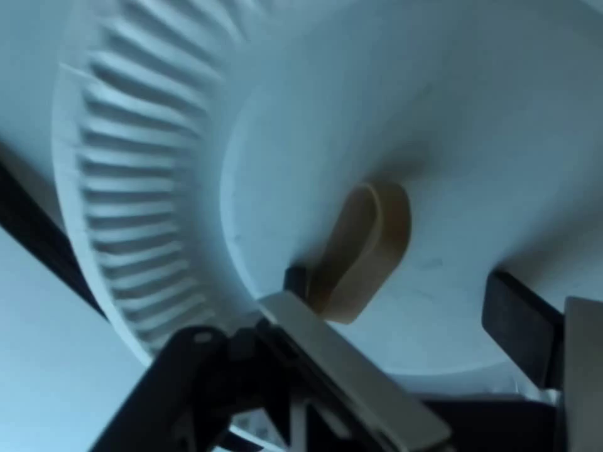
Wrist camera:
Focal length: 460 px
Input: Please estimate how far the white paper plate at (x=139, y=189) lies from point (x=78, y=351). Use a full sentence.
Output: The real-world distance between the white paper plate at (x=139, y=189) and point (x=78, y=351) is approximately 87 mm.
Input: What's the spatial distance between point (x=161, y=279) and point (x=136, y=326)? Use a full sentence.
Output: A string stretched from point (x=161, y=279) to point (x=136, y=326) would measure 18 mm.
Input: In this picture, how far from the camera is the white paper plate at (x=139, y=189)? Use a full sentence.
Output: As far as I can tell, the white paper plate at (x=139, y=189) is 136 mm from the camera.
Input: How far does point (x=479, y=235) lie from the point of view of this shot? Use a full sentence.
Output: As far as I can tell, point (x=479, y=235) is 144 mm from the camera.
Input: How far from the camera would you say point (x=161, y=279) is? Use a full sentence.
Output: From the viewpoint of this photo, point (x=161, y=279) is 151 mm away.
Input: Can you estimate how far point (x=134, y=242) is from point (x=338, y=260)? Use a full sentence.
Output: The distance from point (x=338, y=260) to point (x=134, y=242) is 63 mm.
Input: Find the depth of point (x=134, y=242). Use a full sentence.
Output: Point (x=134, y=242) has a depth from the camera of 143 mm.
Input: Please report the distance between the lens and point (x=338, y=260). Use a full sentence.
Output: In camera coordinates, point (x=338, y=260) has a depth of 139 mm.
